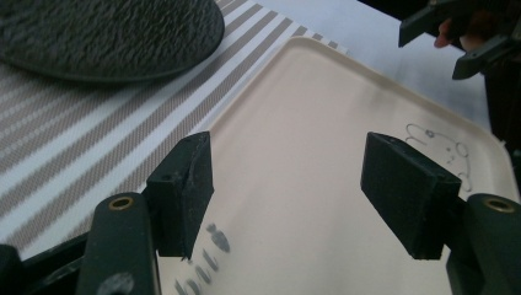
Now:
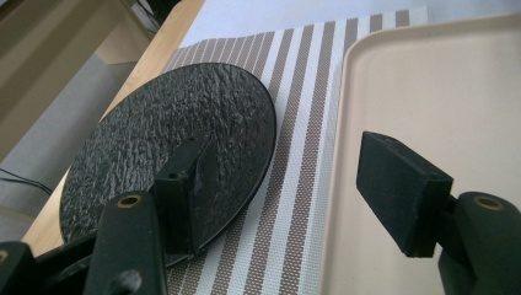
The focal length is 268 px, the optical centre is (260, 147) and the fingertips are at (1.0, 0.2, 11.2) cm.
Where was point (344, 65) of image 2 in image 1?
[281, 47]
